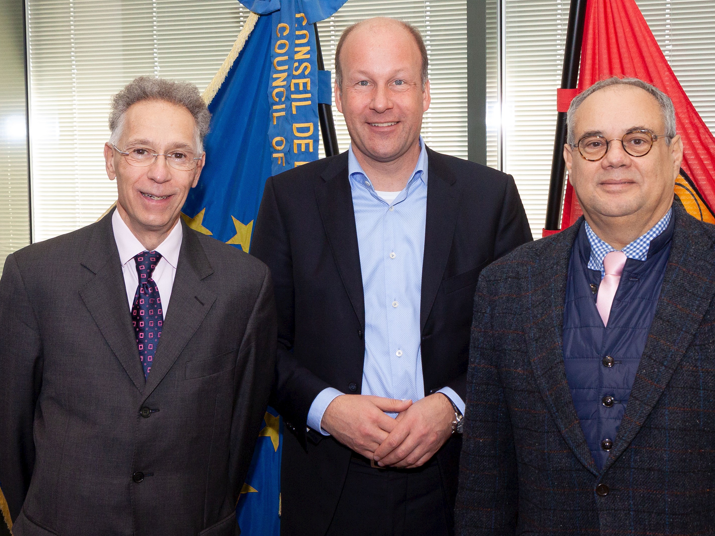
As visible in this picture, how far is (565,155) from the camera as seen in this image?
1.53 m

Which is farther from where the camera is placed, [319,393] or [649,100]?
[319,393]

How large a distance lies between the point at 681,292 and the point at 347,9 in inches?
91.3

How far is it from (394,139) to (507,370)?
2.09ft

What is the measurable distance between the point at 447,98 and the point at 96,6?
174cm

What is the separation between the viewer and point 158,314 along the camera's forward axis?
63.7 inches

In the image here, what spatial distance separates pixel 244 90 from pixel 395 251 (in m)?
1.17

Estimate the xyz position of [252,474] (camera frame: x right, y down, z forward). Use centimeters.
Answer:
(-38, 75, 266)

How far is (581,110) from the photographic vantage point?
145cm

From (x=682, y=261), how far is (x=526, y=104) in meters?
1.83

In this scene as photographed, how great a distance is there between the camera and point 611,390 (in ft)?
4.35

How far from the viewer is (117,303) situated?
1571 millimetres

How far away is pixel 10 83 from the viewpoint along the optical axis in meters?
3.42

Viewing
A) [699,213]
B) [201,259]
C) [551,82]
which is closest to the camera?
[201,259]

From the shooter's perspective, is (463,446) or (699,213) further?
(699,213)

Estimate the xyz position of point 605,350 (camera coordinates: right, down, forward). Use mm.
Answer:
(478, 159, 1351)

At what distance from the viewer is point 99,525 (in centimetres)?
151

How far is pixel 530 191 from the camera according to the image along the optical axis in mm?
3046

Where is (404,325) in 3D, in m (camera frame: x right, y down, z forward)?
(0.12, 0.14, 1.76)

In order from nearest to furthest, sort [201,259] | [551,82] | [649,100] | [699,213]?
[649,100]
[201,259]
[699,213]
[551,82]

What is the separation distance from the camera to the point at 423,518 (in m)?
1.71

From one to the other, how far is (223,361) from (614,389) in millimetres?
835

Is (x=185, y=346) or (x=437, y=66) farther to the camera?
(x=437, y=66)
